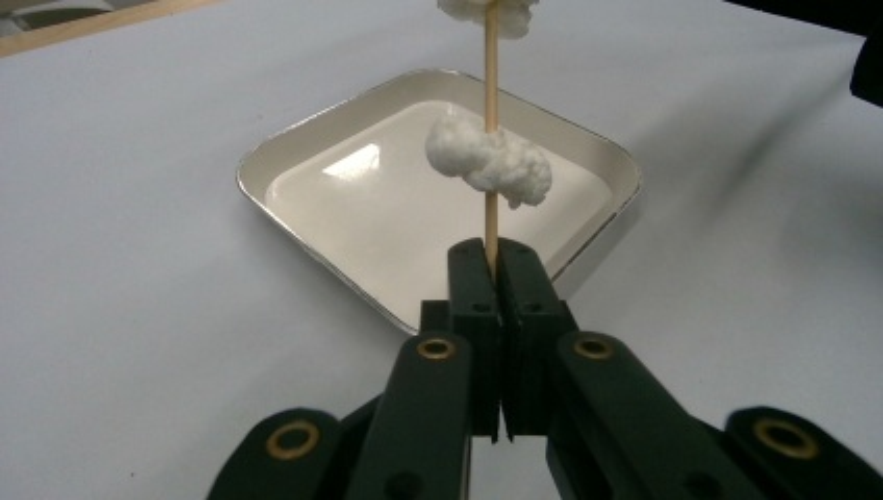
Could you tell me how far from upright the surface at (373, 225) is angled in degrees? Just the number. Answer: 89
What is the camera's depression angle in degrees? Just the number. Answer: 48
